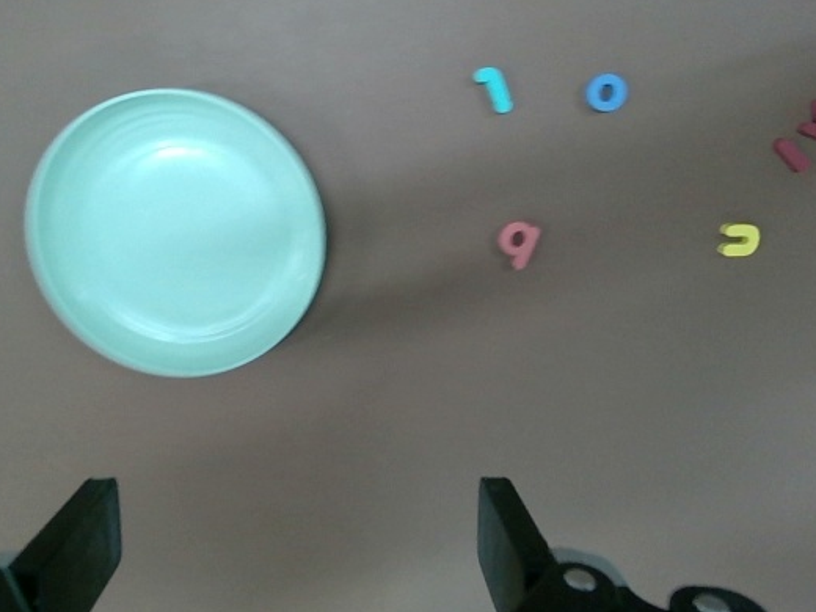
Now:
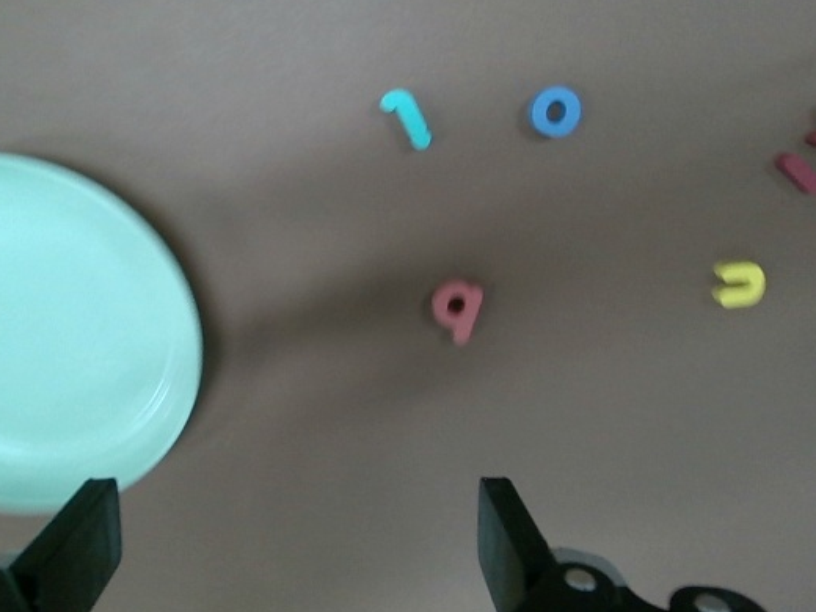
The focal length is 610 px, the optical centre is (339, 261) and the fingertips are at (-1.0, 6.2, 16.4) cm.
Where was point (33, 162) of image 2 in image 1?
[219, 98]
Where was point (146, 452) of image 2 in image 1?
[263, 340]
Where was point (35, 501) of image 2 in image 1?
[177, 370]
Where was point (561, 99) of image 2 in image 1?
[611, 83]
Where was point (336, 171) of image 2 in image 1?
[435, 126]
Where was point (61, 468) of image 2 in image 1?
[196, 346]
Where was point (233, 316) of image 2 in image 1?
[344, 236]
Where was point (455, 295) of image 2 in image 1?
[518, 231]
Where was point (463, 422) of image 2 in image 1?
[515, 336]
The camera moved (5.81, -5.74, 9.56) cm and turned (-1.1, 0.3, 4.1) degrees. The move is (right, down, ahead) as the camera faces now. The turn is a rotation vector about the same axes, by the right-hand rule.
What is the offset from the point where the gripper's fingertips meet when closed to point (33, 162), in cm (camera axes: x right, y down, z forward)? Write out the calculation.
Same point in image 1: (219, 98)
Lens distortion: small
Without the rotation = (219, 98) rotated by (1.1, -0.3, -4.1) degrees = (203, 94)
Parallax in x = 203 − 33 = 170 px
Pixels from centre = 203 − 339 = -136 px
Depth = (focal length × move right − pixels from centre × move ahead) ÷ parallax = (610 × 5.81 − (-136) × 9.56) ÷ 170 = (3544.1 − (-1300.16)) ÷ 170 = 4844.26 ÷ 170 = 28.5 cm
Right of the camera = (x − centre x) × depth ÷ focal length = (33 − 339) × 28.5 ÷ 610 = -14.3 cm
Down from the camera = (y − centre y) × depth ÷ focal length = (162 − 261) × 28.5 ÷ 610 = -4.6 cm
From the fingertips = (right, down, depth) − fingertips = (-14.3, -4.6, 28.5) − (-1.0, 6.2, 16.4) = (-13.3, -10.8, 12.1) cm
Between the fingers? no
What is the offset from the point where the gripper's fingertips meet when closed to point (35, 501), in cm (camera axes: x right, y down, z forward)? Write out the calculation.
Same point in image 1: (177, 370)
Lens distortion: small
Without the rotation = (177, 370) rotated by (1.1, -0.3, -4.1) degrees = (182, 369)
Parallax in x = 182 − 35 = 147 px
Pixels from centre = 182 − 339 = -157 px
Depth = (focal length × move right − pixels from centre × move ahead) ÷ parallax = (610 × 5.81 − (-157) × 9.56) ÷ 147 = (3544.1 − (-1500.92)) ÷ 147 = 5045.02 ÷ 147 = 34.3 cm
Right of the camera ≈ -17.3 cm
Down from the camera ≈ 13.7 cm
From the fingertips = (right, down, depth) − fingertips = (-17.3, 13.7, 34.3) − (-1.0, 6.2, 16.4) = (-16.3, 7.5, 17.9) cm
Between the fingers? no
